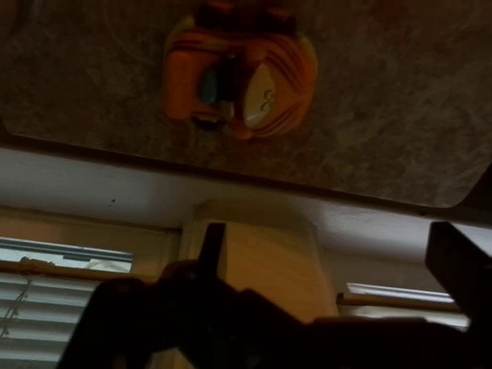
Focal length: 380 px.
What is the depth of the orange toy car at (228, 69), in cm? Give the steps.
Real span ≈ 11.0 cm
Endpoints: (164, 62), (316, 80)
Span in pixels = √((316 - 164)² + (80 - 62)²) = 153 px
Depth = focal length · real span / span in pixels = 380 · 11.0 / 153 = 27.3 cm
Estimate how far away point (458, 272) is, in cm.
13.6
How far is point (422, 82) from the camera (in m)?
0.336
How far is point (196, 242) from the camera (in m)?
0.418
